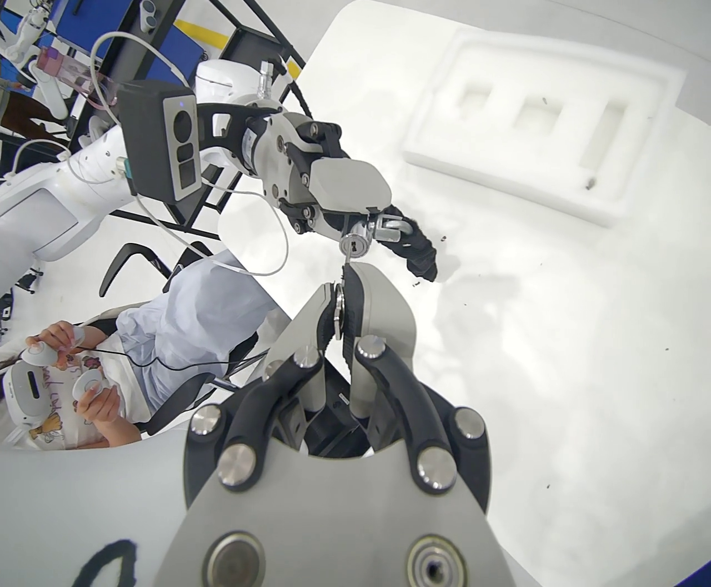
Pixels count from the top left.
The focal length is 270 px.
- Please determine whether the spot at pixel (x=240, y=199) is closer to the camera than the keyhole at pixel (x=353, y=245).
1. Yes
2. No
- 2.
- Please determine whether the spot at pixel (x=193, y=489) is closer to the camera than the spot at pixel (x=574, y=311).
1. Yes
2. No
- 1.
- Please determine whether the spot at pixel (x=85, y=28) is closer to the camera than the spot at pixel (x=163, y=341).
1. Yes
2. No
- 2.
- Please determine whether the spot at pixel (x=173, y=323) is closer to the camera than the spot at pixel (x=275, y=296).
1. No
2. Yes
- 1.
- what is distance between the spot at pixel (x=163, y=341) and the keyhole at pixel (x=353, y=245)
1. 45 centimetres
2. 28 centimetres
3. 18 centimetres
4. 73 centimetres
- 4.
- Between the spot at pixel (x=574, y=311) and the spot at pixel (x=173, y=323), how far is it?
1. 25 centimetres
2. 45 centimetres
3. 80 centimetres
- 3.
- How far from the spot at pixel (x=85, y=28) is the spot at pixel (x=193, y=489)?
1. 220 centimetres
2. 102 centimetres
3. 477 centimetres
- 1.
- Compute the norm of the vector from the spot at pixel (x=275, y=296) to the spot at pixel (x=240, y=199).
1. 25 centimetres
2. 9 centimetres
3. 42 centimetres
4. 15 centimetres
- 1.
